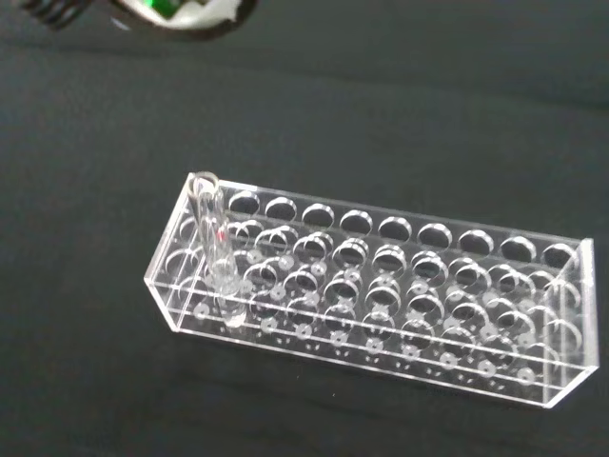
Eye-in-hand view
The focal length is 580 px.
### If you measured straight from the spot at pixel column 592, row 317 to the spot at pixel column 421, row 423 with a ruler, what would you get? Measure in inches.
4.7

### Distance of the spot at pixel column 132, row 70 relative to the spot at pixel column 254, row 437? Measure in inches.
13.9

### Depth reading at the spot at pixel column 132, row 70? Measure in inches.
21.2

